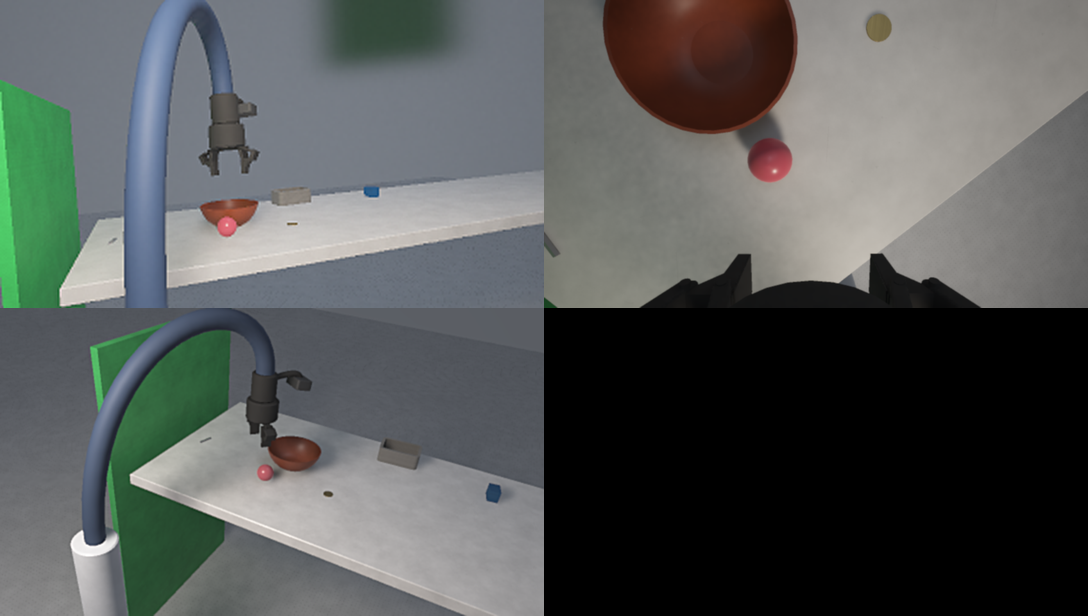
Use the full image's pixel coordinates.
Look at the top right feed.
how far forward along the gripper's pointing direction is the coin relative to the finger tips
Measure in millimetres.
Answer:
About 136 millimeters along the axis.
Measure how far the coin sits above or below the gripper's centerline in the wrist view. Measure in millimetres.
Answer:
Estimate: 167 millimeters up.
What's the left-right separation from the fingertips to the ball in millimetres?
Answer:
Just about 36 millimeters to the left.
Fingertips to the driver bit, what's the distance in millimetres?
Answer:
Looks like 304 millimeters.
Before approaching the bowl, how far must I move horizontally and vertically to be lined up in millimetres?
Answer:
102 millimeters to the left and 136 millimeters up, roughly.
